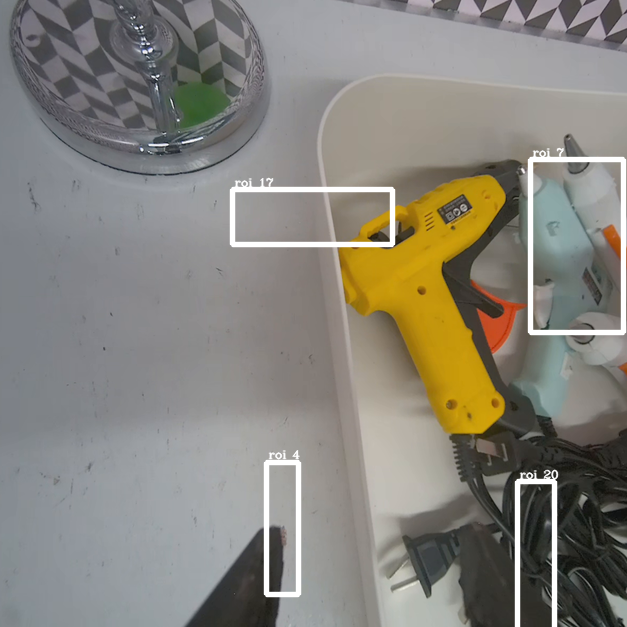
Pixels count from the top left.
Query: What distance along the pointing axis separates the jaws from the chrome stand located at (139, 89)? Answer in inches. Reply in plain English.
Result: Along the gripper's pointing direction, the chrome stand located at (139, 89) lies ahead of the fingertips by 7.9 in.
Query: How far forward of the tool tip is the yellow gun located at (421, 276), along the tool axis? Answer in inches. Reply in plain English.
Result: Projected onto the approach axis, the distance from the fingertips to the yellow gun located at (421, 276) comes to 4.8 in.
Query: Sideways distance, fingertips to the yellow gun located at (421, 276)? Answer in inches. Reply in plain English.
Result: I need to move sideways to line up with the yellow gun located at (421, 276), and the move is 1.8 in to the right.
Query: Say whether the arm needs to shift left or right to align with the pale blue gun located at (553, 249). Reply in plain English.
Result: To reach the pale blue gun located at (553, 249), the hand has to go right.
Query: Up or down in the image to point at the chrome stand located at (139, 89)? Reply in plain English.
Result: In my own camera frame, to point at the chrome stand located at (139, 89) I have to go up.
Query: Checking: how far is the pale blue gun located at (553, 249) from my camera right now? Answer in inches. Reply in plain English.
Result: The camera is separated from the pale blue gun located at (553, 249) by 8.8 in.
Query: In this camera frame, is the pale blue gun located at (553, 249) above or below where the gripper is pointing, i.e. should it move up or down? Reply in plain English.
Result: To line up on the pale blue gun located at (553, 249), the camera view shows the gripper should go up.
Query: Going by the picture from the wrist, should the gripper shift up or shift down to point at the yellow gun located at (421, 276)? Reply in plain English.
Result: In my own camera frame, to point at the yellow gun located at (421, 276) I have to go up.
